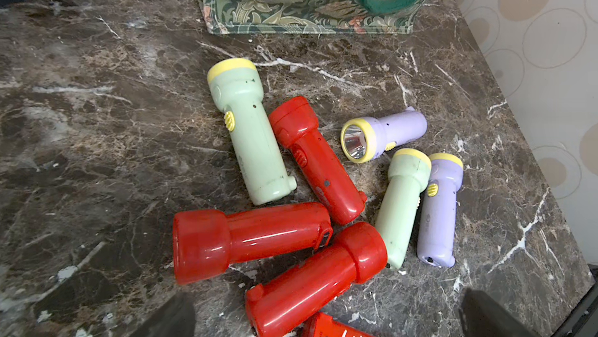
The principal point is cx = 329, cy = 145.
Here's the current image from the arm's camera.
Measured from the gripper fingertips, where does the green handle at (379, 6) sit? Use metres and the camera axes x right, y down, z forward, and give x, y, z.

(0.053, -0.185, 0.190)

